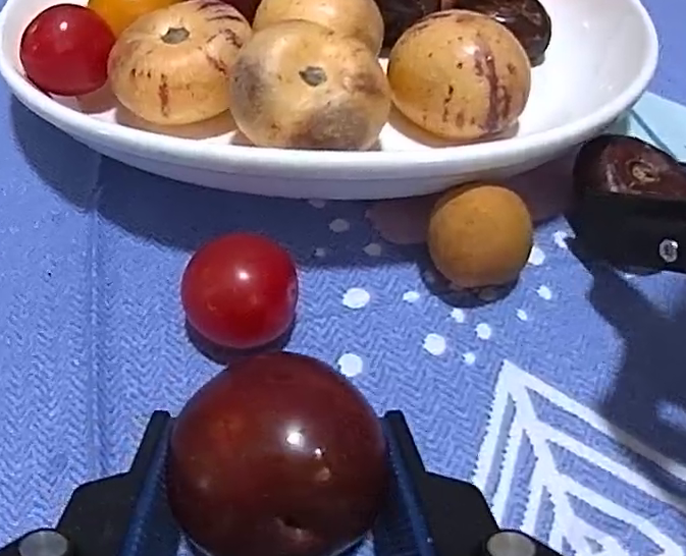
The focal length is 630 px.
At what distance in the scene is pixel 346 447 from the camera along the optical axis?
10.1 centimetres

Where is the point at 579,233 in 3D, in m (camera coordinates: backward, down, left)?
(-0.172, -0.013, -0.068)

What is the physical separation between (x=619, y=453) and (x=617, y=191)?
6.9cm

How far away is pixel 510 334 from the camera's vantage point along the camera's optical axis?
15.8 centimetres

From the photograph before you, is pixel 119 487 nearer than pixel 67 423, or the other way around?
pixel 119 487

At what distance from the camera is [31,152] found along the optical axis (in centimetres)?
19.9

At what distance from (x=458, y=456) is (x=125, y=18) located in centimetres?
17.3

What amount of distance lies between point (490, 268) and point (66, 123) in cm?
11.5

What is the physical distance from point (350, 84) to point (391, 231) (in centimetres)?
4.3

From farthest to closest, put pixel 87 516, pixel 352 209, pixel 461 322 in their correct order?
pixel 352 209
pixel 461 322
pixel 87 516

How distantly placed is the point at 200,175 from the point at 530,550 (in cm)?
11.7

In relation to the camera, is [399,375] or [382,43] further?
[382,43]

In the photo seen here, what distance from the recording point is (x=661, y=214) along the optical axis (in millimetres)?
140

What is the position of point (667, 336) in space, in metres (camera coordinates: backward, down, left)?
(-0.159, 0.016, -0.091)

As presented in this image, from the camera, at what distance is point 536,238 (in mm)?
180

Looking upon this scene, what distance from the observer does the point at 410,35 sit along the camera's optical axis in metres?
0.180

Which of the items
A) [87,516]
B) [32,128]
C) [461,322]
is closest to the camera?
[87,516]

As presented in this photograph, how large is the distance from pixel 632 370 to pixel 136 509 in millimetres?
125

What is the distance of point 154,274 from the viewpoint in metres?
0.165

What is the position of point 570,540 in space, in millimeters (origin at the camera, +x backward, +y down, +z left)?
(-122, 56, -51)

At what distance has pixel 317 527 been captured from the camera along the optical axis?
3.82 inches

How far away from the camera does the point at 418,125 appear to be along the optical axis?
19.6cm
